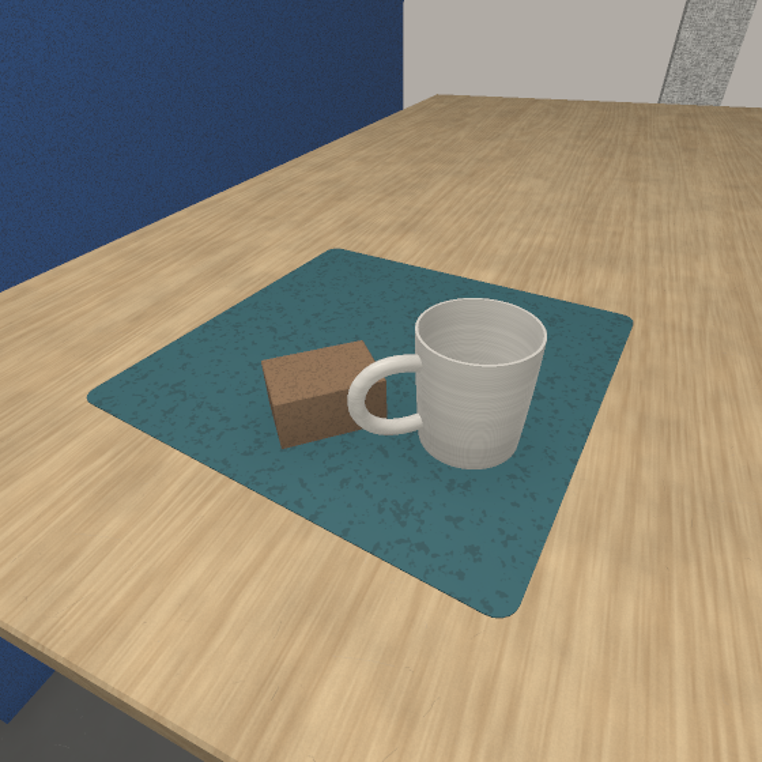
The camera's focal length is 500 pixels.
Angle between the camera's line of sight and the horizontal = 37 degrees
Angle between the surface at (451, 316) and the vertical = 1 degree
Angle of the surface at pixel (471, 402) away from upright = 2 degrees
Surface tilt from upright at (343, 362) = 90 degrees
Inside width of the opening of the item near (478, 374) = 6.9 cm
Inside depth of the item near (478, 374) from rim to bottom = 7.7 cm
